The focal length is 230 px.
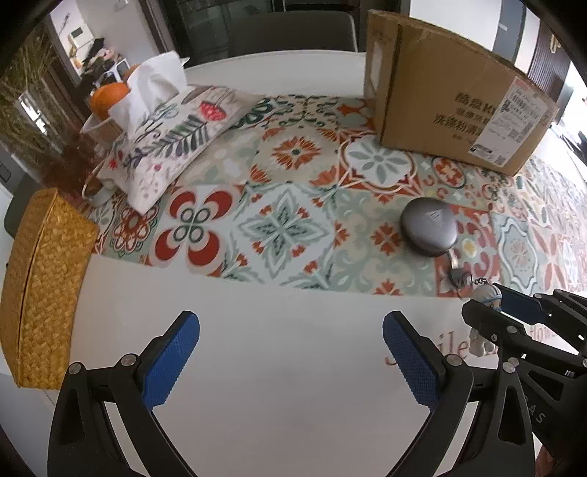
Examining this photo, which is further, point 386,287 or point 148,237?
point 148,237

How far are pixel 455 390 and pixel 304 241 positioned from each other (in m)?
0.162

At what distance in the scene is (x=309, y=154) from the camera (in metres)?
0.236

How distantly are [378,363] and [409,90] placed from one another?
0.798 ft

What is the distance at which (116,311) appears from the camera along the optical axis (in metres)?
0.185

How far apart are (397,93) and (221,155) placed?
213 mm

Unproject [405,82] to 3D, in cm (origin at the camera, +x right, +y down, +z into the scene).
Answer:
(10.7, -15.5, 14.7)

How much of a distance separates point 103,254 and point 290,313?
0.816ft

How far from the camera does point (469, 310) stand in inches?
4.59

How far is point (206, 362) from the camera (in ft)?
0.527

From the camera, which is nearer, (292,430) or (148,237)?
(292,430)

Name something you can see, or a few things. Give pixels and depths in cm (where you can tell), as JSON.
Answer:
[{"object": "woven basket", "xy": [41, 286]}, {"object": "white table", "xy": [286, 352], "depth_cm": 16.0}]

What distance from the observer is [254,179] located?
0.229 meters

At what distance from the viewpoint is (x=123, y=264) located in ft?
0.678

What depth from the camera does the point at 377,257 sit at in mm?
182

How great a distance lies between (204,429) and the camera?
13.6cm

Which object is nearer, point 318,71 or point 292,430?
point 292,430

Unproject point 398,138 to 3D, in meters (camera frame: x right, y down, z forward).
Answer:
(0.122, -0.126, 0.212)
